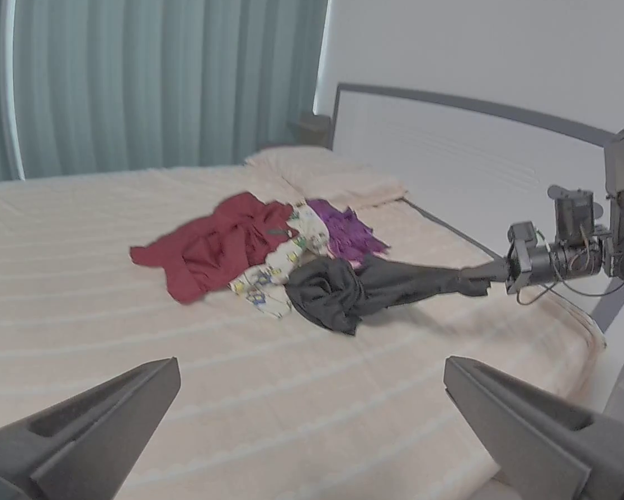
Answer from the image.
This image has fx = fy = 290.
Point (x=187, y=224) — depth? 75.5 cm or so.
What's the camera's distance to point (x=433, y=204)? Around 100.0 cm.
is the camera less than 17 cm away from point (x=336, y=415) No.
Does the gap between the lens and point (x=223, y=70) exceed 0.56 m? Yes.
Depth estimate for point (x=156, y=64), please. 122.0 cm from the camera.
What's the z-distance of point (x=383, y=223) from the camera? It's about 97.2 cm away.
